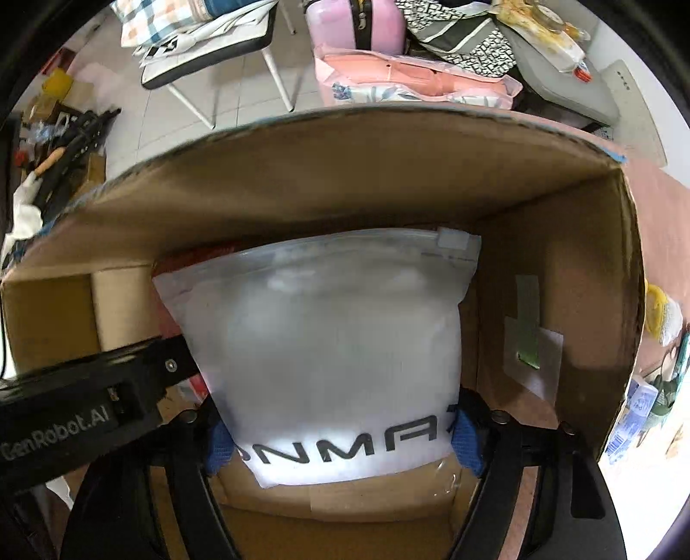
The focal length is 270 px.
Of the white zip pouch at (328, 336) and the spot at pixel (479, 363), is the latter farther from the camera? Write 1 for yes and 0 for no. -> 1
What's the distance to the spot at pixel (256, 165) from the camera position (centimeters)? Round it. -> Close to 5 cm.
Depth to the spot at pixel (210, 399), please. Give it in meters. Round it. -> Estimated at 0.09 m.
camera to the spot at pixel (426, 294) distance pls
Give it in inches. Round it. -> Depth: 3 in.
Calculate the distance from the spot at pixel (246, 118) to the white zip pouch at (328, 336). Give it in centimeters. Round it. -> I get 106 cm.
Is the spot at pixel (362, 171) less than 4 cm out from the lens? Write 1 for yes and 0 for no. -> 0
